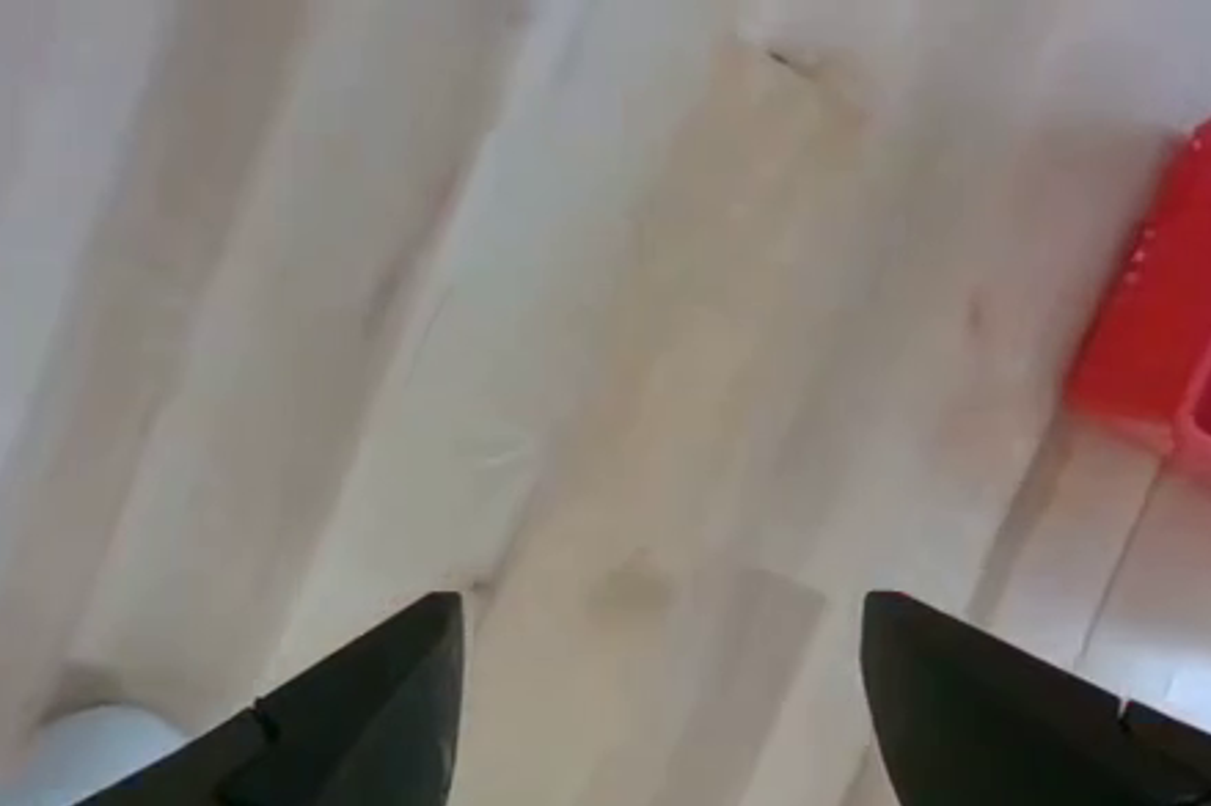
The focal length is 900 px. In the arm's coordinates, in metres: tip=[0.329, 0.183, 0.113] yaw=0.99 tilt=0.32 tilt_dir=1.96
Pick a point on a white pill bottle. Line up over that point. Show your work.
White pill bottle: pixel (97, 755)
Where the gripper would land: (556, 514)
Offset right in the image ≈ -0.103 m
Offset up in the image ≈ -0.049 m
Image right, in the arm's axes = (cos(yaw), sin(yaw)) = (cos(0.99), sin(0.99)) = (0.549, 0.836)
Image up, in the arm's axes = (-sin(yaw), cos(yaw)) = (-0.836, 0.549)
Move = offset right · image right + offset up · image up = -0.103 · (0.549, 0.836) + (-0.049) · (-0.836, 0.549) = (-0.016, -0.113) m
New position = tip + move = (0.329, 0.183) + (-0.016, -0.113) = (0.313, 0.070) m
Length of the move = √((-0.016)² + (-0.113)²) = 0.114 m
Lined up before moving (within 0.02 m)? 0.114 ≥ 0.02, so no
